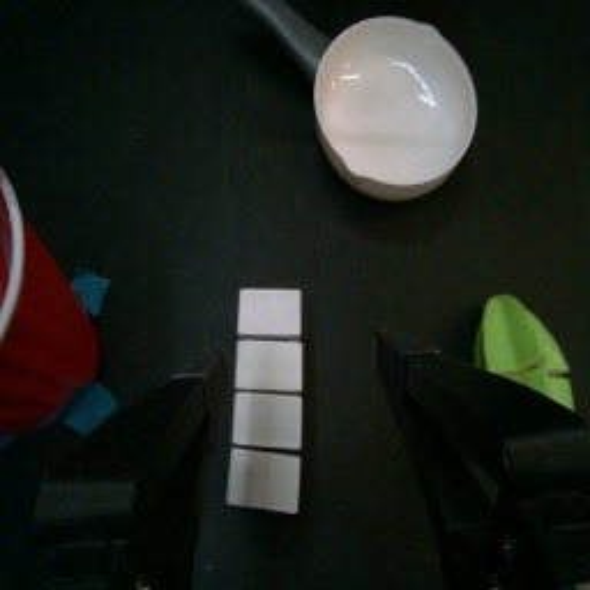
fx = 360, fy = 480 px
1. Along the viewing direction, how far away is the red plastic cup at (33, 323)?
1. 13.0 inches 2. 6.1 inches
2
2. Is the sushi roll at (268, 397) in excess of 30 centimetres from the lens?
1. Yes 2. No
2
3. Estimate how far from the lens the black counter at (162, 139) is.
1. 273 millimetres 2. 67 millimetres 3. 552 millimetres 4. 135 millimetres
1
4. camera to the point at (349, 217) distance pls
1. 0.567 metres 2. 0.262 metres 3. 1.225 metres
2
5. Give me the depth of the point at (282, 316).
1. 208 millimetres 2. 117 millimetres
1
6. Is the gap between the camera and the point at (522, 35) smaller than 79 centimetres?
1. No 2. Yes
2
